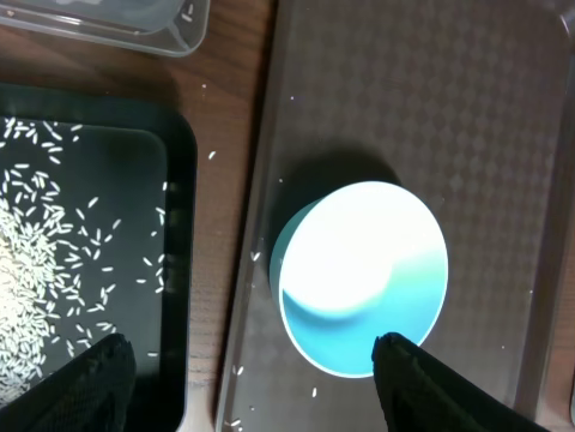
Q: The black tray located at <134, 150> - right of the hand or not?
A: No.
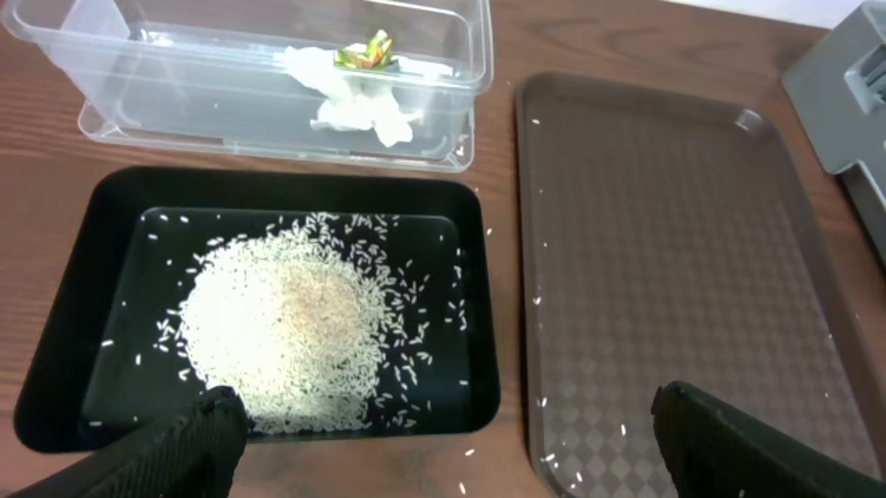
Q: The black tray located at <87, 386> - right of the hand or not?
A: No.
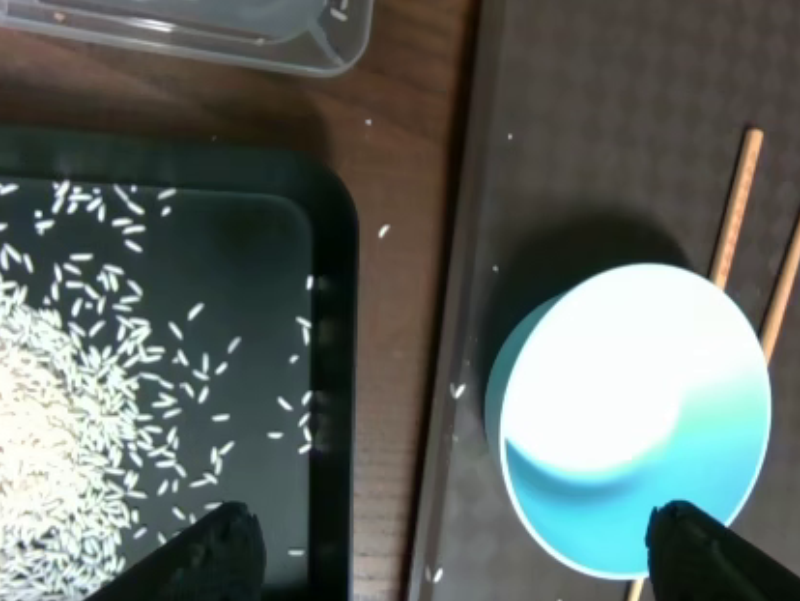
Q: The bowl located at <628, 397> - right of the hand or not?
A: Yes.
